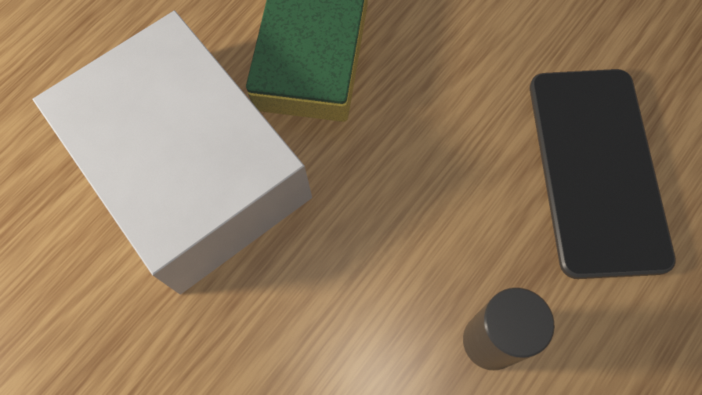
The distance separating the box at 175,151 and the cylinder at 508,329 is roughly 228 mm.
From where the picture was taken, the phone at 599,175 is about 428 mm away.
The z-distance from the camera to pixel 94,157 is 387 mm.
